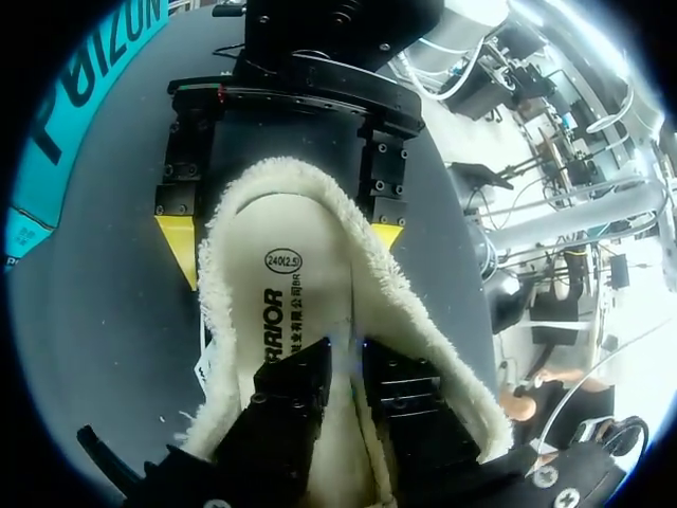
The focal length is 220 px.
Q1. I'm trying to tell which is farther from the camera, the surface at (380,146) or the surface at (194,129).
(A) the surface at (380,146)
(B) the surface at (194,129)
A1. A

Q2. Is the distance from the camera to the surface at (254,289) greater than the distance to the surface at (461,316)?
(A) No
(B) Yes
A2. A

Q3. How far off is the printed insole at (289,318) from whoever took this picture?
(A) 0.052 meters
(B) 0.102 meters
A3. B

